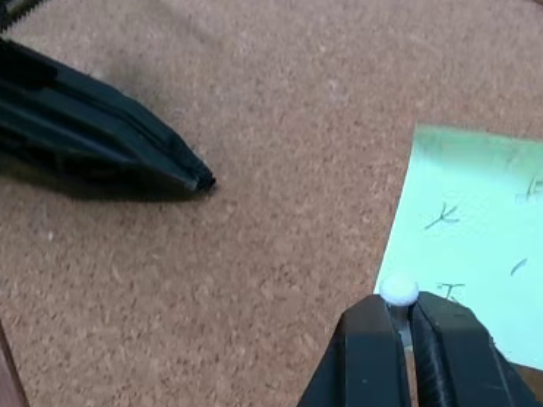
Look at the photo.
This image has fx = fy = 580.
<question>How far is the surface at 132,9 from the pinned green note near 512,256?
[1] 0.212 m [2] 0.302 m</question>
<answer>[1] 0.212 m</answer>
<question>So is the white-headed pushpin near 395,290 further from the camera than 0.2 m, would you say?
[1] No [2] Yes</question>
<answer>[1] No</answer>
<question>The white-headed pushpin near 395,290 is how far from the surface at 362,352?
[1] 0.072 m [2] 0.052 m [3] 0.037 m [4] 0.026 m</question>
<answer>[4] 0.026 m</answer>
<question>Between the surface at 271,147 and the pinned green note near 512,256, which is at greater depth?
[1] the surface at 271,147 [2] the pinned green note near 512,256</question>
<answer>[1] the surface at 271,147</answer>
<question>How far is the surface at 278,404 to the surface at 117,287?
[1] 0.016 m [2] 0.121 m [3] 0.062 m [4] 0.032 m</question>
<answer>[3] 0.062 m</answer>
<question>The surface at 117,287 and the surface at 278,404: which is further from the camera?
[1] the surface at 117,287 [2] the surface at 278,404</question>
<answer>[1] the surface at 117,287</answer>
